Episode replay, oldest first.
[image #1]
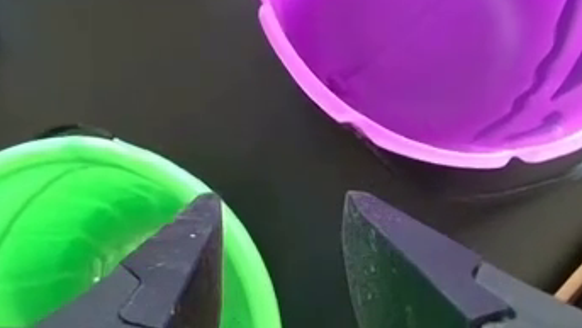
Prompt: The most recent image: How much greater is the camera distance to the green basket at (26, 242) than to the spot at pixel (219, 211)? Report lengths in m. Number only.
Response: 0.192

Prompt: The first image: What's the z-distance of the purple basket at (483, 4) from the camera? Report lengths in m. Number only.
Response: 0.333

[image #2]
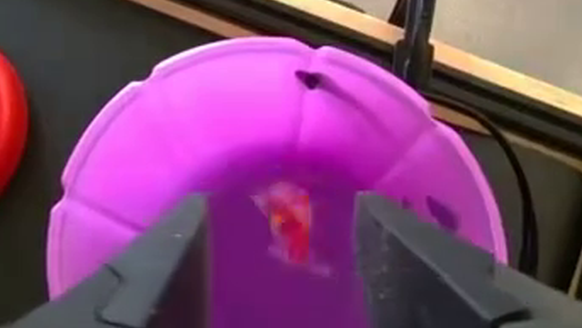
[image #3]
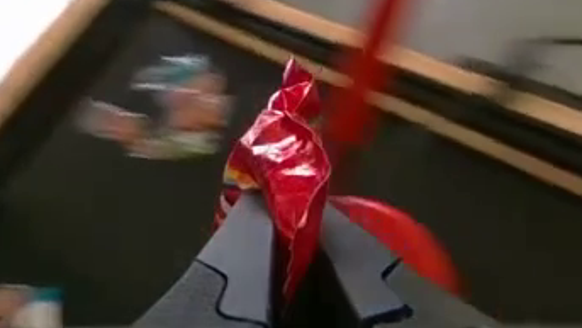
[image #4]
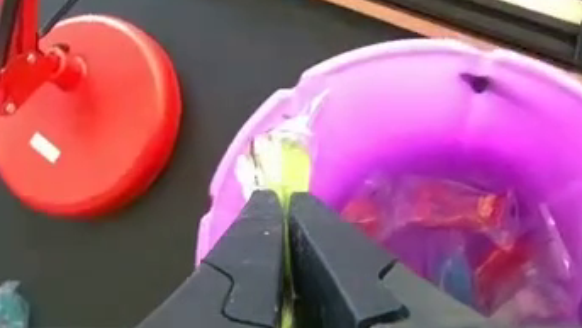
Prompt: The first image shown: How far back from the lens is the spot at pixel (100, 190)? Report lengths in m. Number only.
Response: 0.294

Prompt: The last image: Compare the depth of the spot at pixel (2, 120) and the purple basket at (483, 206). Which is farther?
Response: spot at pixel (2, 120)

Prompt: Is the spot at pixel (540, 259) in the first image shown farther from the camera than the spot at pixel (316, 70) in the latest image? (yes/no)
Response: yes

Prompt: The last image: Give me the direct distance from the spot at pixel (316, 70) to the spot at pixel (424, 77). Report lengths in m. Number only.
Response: 0.047

